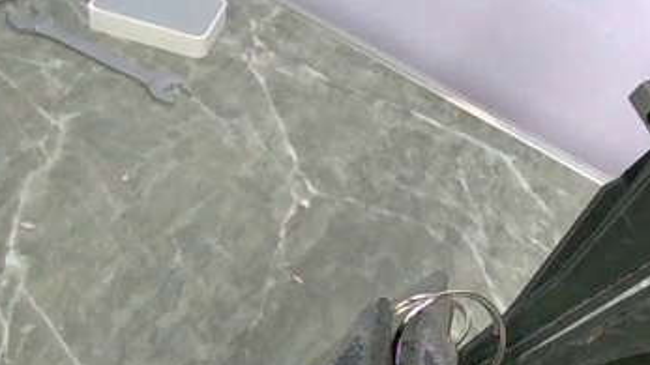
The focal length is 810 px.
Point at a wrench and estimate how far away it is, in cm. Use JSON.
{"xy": [29, 21], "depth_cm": 68.2}
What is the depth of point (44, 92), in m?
0.636
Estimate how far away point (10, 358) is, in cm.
48.7
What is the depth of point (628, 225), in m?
0.153
